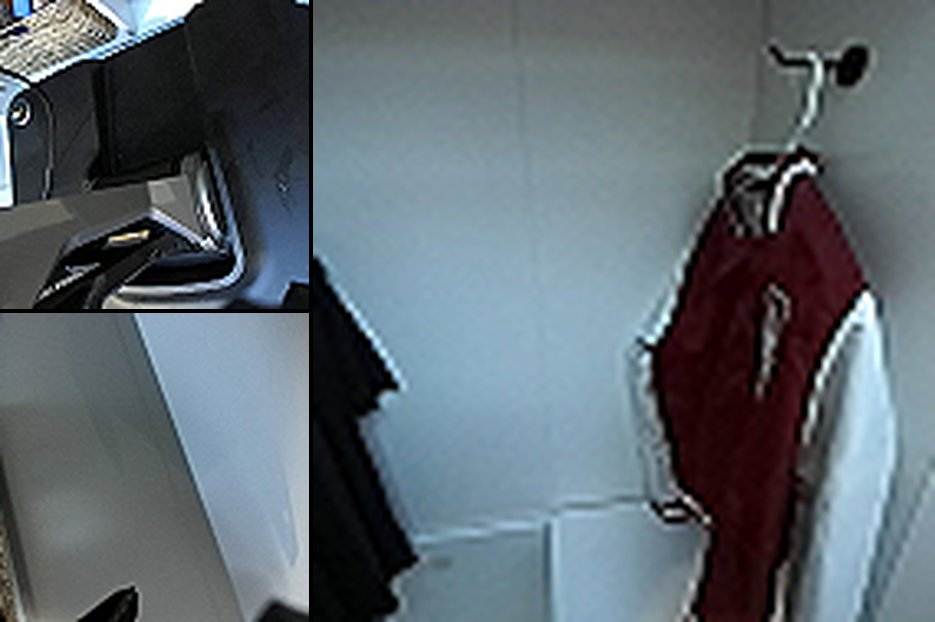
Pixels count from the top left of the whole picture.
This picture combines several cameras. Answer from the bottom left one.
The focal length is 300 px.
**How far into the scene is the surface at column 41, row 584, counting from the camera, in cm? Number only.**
46.9

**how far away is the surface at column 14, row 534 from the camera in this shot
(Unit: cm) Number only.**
57.4

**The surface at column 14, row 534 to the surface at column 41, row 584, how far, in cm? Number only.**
14.7

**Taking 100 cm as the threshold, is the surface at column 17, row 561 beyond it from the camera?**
no

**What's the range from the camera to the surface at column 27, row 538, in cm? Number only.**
50.7

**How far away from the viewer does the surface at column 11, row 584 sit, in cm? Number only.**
52.7

